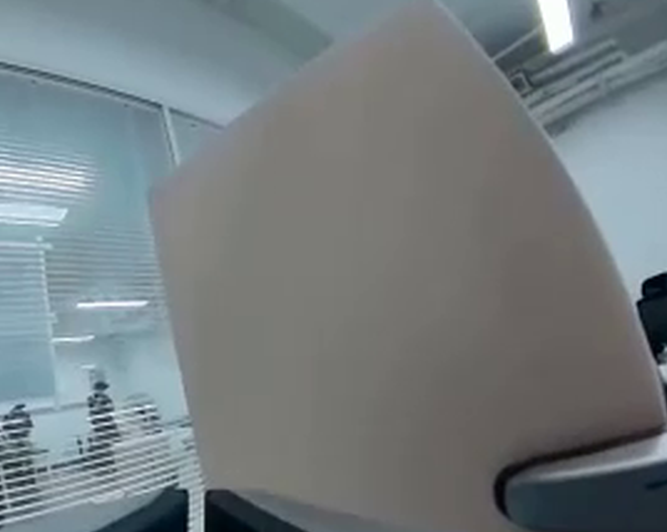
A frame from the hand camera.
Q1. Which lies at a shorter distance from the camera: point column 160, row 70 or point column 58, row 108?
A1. Point column 58, row 108.

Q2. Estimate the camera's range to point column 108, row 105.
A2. I'd say 116.0 cm.

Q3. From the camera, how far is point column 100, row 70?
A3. The camera is 118.8 cm from point column 100, row 70.

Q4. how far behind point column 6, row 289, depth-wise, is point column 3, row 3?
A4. Estimated 22.8 cm.

